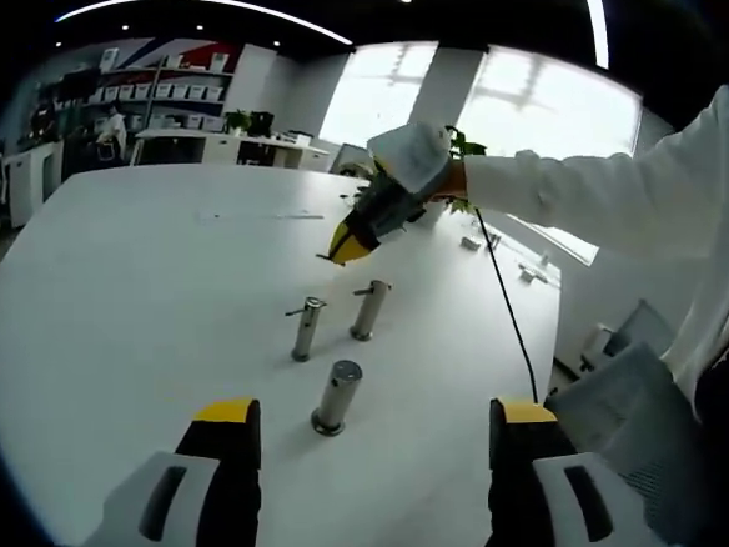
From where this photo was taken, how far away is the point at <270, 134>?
Looks like 127.7 in.

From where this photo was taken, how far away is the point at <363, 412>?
Looks like 7.9 in.

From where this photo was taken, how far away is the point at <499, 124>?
Looks like 81.2 in.

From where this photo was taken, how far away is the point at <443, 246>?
Looks like 29.6 in.

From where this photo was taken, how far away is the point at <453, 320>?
Looks like 15.3 in.

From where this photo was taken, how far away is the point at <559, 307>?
Looks like 73.3 in.

